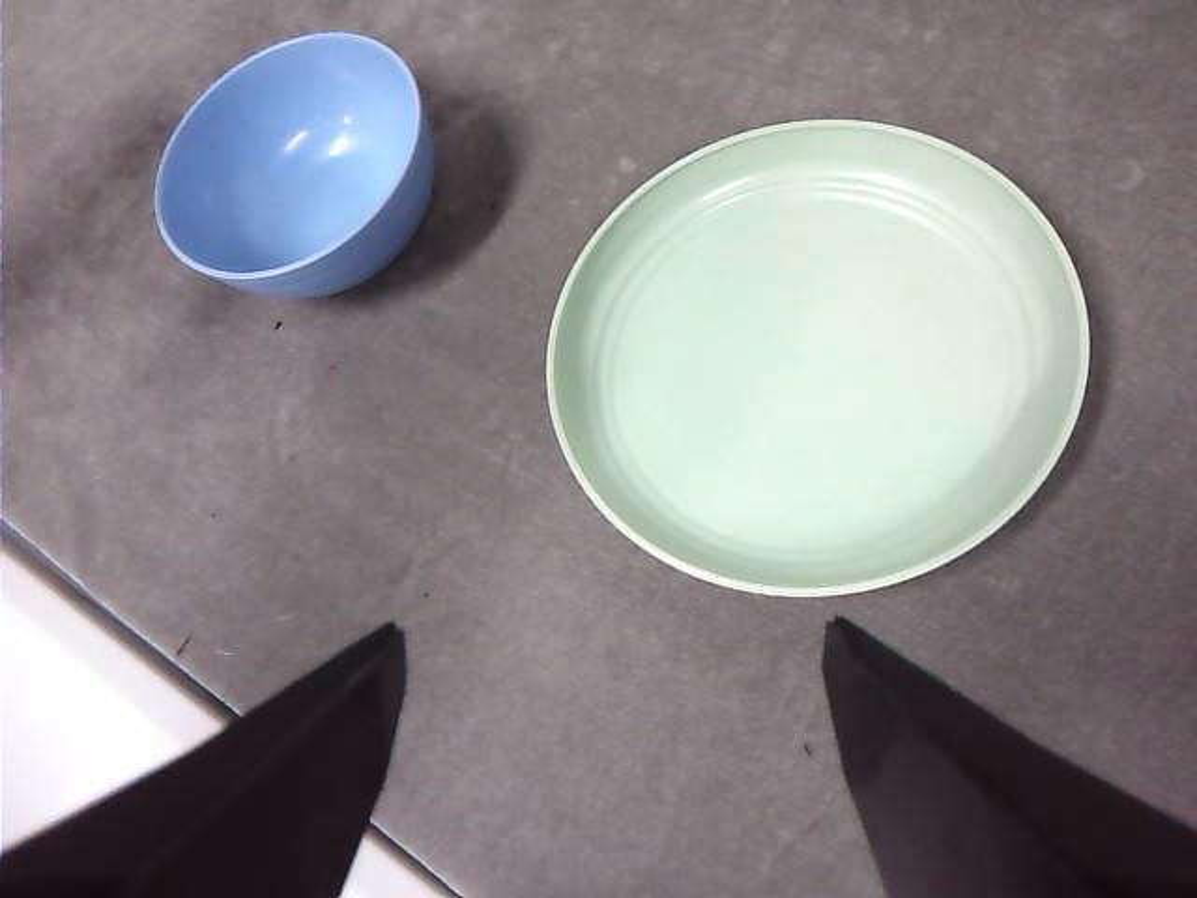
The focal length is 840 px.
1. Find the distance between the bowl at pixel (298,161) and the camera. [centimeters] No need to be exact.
About 45 centimeters.
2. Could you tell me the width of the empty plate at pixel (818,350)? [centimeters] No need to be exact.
About 20 centimeters.
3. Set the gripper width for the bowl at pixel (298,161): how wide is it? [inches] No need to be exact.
About 5 inches.
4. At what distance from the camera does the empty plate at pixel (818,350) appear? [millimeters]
About 346 millimeters.
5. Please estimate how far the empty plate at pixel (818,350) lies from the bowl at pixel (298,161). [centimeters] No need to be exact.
About 29 centimeters.
